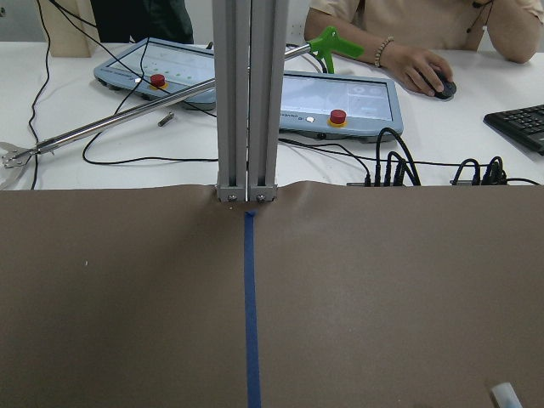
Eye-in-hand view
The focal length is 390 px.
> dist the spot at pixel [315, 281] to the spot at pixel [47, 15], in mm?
That's roughly 894 millimeters.
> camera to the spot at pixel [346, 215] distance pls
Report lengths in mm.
Somewhere near 453 millimeters.
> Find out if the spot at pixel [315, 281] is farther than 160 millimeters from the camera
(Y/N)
Y
